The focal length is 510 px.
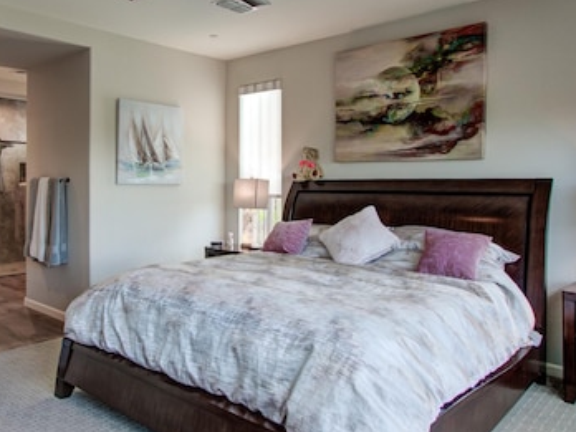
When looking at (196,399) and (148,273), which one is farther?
(148,273)

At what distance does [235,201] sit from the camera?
5515 millimetres

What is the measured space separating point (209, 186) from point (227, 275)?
2.77 meters

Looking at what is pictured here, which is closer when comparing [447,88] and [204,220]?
[447,88]

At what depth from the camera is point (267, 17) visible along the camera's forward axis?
14.6 ft

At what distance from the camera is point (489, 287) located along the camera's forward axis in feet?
11.0

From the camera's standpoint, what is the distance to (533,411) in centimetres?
348

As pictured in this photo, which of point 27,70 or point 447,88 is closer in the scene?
point 447,88

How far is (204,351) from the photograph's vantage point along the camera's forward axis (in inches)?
99.6

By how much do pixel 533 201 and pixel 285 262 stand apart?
6.17 feet

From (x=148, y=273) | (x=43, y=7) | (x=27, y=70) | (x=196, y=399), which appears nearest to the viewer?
(x=196, y=399)

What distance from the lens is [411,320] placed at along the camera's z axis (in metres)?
2.53

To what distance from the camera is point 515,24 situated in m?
4.15

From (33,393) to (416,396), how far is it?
2532 millimetres

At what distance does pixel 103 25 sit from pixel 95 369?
10.4ft

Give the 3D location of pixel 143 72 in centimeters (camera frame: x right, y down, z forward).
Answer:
(-152, -151, 510)

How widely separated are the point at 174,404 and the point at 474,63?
138 inches

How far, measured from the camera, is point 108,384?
297cm

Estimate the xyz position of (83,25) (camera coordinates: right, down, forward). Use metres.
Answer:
(-1.93, -1.79, 4.50)

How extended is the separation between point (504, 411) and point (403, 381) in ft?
4.74

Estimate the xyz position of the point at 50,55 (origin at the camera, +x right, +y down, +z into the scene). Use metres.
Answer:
(-2.44, -1.65, 4.88)

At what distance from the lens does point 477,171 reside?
4416mm

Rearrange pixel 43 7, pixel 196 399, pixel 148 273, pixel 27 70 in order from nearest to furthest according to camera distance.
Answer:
1. pixel 196 399
2. pixel 148 273
3. pixel 43 7
4. pixel 27 70
